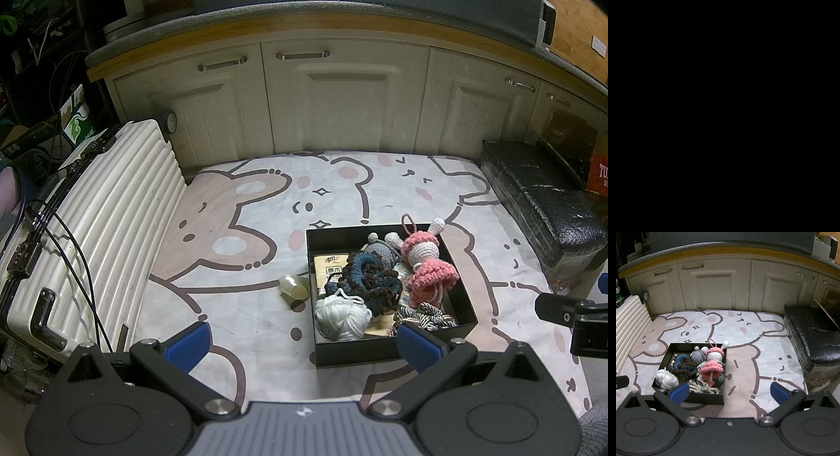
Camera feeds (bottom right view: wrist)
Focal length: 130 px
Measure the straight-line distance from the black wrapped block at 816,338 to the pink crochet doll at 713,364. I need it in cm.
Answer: 39.5 centimeters
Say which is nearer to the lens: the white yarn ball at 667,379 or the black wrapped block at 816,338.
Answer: the white yarn ball
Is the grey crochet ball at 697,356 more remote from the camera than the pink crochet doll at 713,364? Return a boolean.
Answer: true
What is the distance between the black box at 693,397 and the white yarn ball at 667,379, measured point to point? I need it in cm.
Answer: 8.3 centimeters
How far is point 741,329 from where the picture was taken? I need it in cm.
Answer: 56.7 centimeters
